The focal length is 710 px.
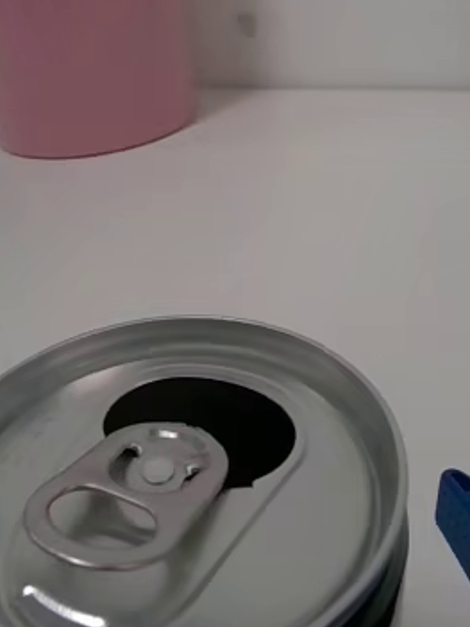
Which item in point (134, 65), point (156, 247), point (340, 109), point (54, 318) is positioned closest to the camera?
point (54, 318)

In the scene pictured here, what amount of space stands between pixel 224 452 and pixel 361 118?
0.423 m

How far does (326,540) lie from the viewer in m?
0.067

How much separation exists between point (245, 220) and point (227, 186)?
0.155 feet

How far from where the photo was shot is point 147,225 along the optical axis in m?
0.358

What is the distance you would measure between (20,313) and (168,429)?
23.1cm

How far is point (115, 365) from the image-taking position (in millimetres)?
92

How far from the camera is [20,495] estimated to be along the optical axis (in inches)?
2.95

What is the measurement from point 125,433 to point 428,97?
46.2 centimetres

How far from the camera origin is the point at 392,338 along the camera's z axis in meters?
0.261

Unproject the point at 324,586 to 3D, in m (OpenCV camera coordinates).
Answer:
(0.008, 0.024, 0.063)

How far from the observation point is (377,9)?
48.8 cm

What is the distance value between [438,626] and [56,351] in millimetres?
123

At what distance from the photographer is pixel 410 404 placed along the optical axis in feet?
0.756

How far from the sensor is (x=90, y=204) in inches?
15.25

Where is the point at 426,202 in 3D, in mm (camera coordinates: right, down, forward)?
(93, -54, 352)

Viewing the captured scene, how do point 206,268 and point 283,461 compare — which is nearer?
point 283,461

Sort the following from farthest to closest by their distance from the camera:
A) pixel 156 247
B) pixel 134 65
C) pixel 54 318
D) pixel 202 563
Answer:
pixel 134 65, pixel 156 247, pixel 54 318, pixel 202 563

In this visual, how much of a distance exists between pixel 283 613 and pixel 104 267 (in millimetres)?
275

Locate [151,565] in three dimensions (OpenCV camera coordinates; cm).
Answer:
(-0.8, 2.4, 6.6)

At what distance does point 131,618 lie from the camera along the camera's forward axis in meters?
0.062

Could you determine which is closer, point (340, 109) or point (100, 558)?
point (100, 558)

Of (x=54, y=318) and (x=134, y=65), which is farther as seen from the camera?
(x=134, y=65)
